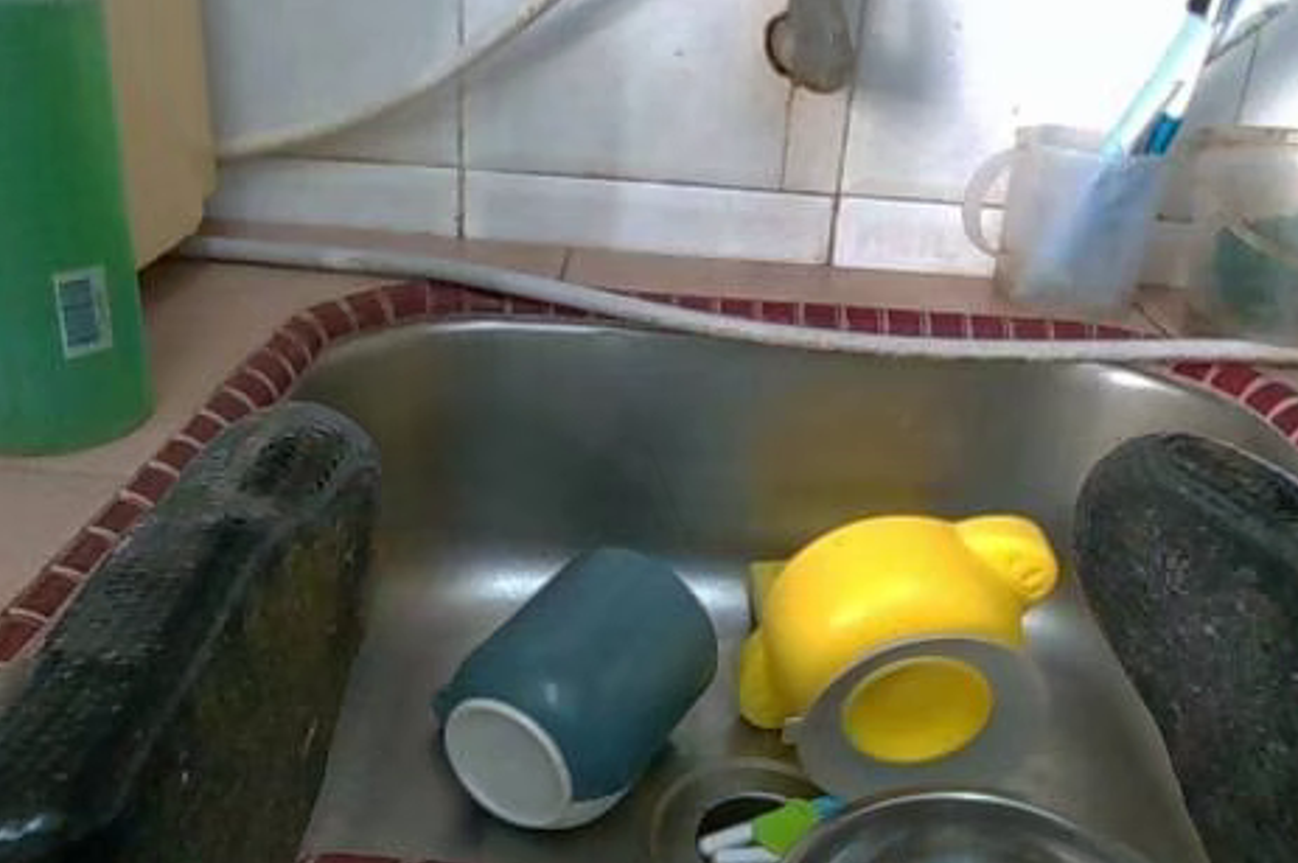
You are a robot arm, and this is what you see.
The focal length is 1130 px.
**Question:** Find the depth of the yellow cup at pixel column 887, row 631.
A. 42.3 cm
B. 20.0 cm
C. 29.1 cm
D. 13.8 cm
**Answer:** A

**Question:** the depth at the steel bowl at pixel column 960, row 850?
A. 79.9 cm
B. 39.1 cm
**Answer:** B

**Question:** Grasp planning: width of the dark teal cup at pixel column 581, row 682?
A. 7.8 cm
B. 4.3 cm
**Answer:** A

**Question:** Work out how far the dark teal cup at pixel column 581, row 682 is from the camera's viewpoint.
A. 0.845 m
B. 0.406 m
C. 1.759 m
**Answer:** B

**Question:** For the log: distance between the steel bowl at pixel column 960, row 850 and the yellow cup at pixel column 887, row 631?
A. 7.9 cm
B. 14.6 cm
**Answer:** A

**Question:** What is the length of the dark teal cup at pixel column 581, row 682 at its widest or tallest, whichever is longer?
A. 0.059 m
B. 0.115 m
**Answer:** B

